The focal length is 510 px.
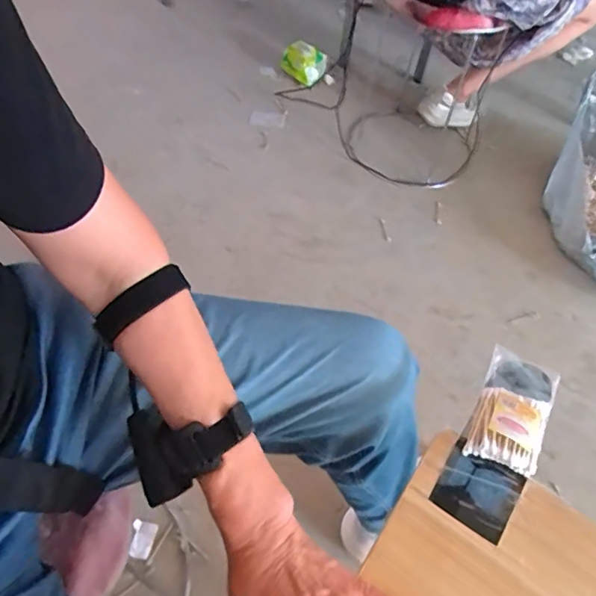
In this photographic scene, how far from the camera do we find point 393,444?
21.62 inches

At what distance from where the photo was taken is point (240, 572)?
13.43 inches

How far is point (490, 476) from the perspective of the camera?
1.410 feet

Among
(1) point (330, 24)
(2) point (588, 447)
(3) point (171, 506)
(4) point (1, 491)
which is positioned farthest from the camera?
(1) point (330, 24)

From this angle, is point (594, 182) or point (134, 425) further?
point (594, 182)

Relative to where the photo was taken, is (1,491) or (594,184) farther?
(594,184)

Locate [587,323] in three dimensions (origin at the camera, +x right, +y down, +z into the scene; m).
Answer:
(0.641, 0.055, 1.135)

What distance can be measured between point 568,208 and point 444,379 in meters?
0.608

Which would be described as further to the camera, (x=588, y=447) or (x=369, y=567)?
(x=588, y=447)

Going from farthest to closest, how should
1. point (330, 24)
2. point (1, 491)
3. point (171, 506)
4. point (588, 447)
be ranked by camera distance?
point (330, 24) > point (588, 447) > point (171, 506) > point (1, 491)

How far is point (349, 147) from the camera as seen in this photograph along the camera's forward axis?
1.458 metres

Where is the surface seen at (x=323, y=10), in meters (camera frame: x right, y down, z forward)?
(0.084, -0.971, 1.729)

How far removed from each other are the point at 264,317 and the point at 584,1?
3.695 ft

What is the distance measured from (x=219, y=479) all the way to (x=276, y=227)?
987 mm

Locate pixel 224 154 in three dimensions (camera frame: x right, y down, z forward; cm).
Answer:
(-20.4, -39.8, 142.0)

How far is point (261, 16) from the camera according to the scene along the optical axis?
1.868 meters

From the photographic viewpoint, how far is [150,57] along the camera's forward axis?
1.661 m

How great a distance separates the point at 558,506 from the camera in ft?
1.382

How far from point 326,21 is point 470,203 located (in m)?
0.842

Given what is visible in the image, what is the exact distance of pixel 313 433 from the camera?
50.6cm

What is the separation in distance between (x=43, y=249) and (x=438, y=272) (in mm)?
1007

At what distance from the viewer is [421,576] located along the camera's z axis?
38.2 cm

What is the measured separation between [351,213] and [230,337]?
903 mm
